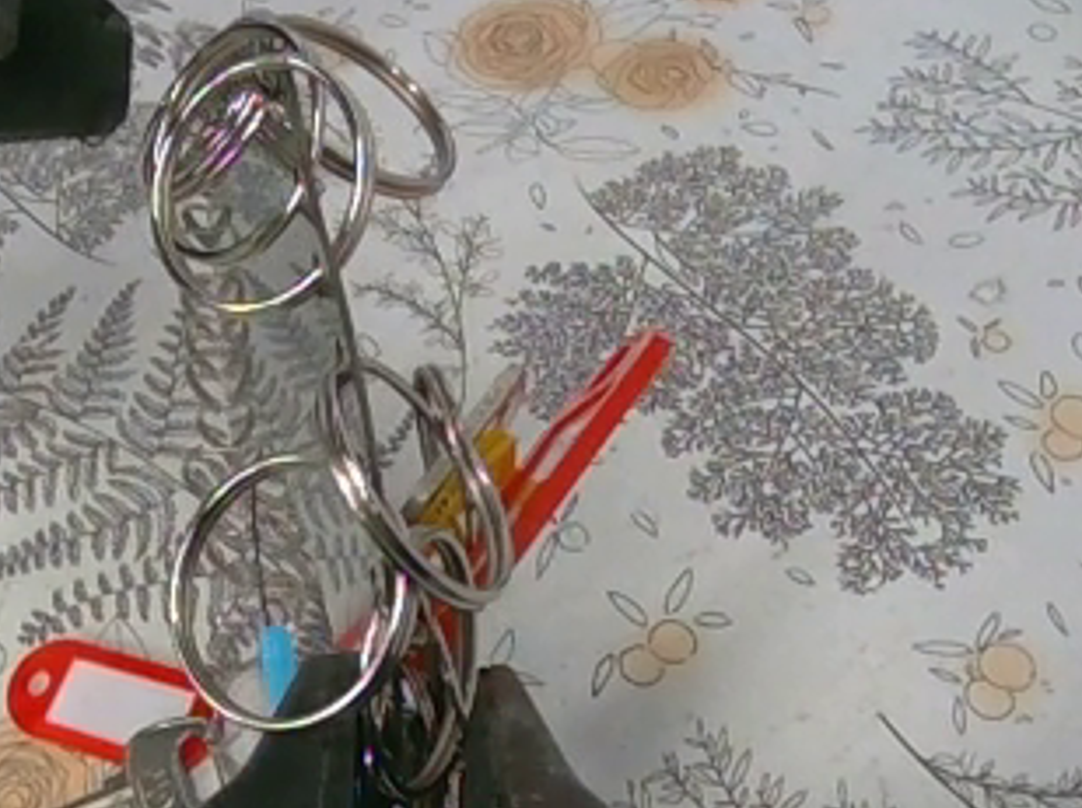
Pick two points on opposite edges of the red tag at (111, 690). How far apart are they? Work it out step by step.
True size ≈ 2.2 cm
Endpoints: (90, 755), (124, 652)
Apparent size = sqrt((124 - 90)^2 + (755 - 652)^2) = 108 px
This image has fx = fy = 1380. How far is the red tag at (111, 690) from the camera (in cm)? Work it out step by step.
Depth = focal length * true size / apparent size = 1380 * 2.2 / 108 = 28.1 cm
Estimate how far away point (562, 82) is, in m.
0.355
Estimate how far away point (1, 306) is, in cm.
34.9
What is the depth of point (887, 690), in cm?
25.1
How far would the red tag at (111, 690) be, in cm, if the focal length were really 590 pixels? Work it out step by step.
Depth = focal length * true size / apparent size = 590 * 2.2 / 108 = 12.0 cm
